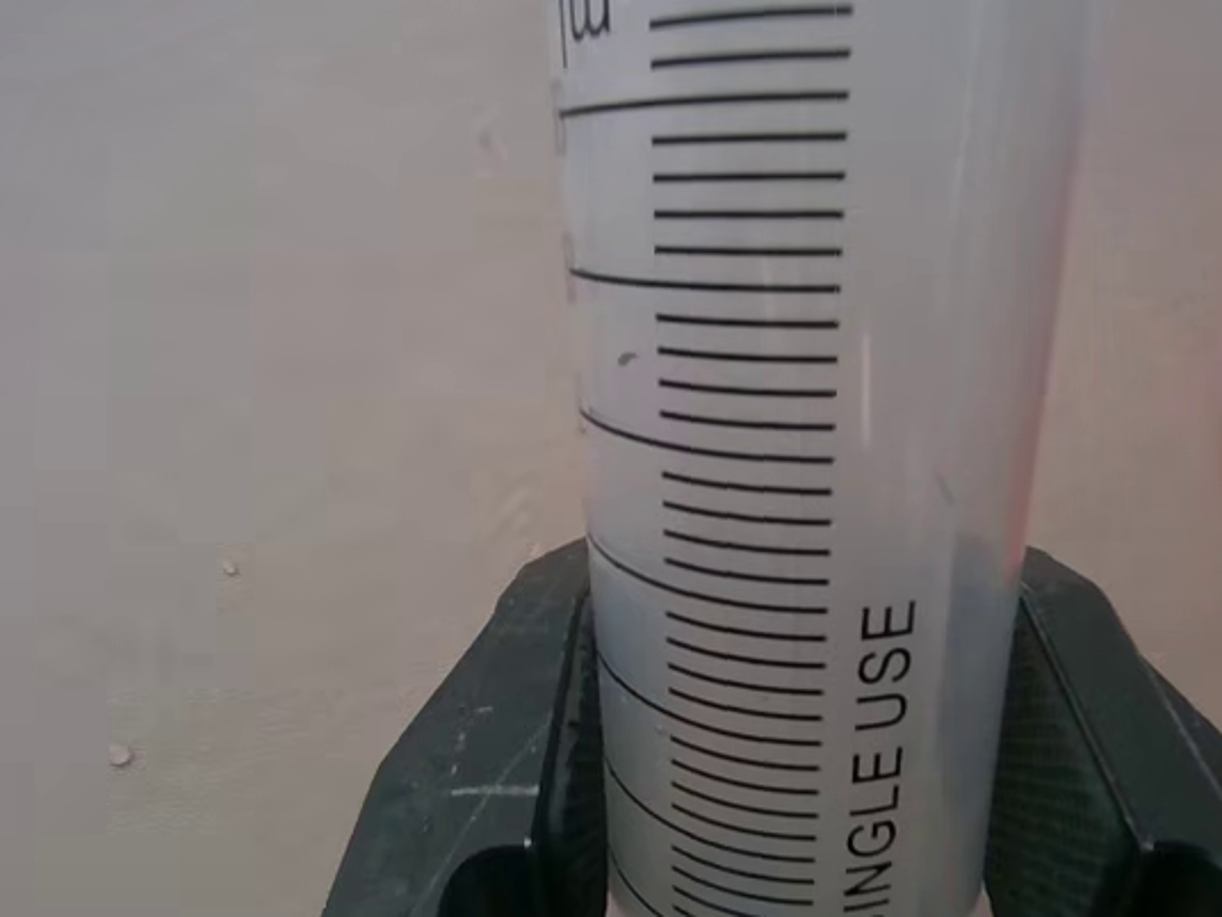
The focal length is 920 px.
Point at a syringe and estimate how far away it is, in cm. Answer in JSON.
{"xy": [815, 151], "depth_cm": 5.8}
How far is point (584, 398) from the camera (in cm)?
6.9
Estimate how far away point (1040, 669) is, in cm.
6.8
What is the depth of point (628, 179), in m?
0.062
